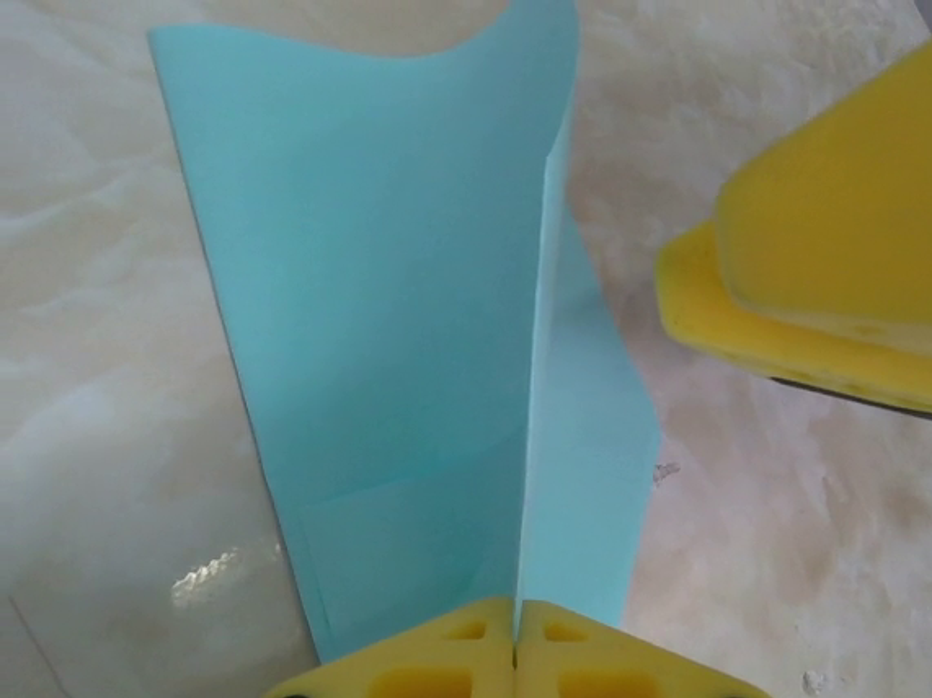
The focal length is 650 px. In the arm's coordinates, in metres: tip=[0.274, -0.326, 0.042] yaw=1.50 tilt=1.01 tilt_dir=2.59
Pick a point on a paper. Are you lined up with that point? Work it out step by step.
Paper: pixel (451, 411)
Spot straight below the gripper: (424, 636)
Gap right in the picture: about 0.004 m
Gap up in the picture: about 0.044 m
Picture right, in the arm's axes = (cos(yaw), sin(yaw)) = (cos(1.50), sin(1.50)) = (0.071, 0.997)
Picture up, in the arm's axes = (-sin(yaw), cos(yaw)) = (-0.997, 0.071)
Move = gap right * picture right + gap up * picture up = 0.004 * (0.071, 0.997) + 0.044 * (-0.997, 0.071) = (-0.044, 0.007) m
Goal = tip + move = (0.274, -0.326) + (-0.044, 0.007) = (0.230, -0.319) m
Distance to move = sqrt((-0.044)^2 + 0.007^2) = 0.045 m
Lined up (within 0.02 m)? 0.045 >= 0.02, so no
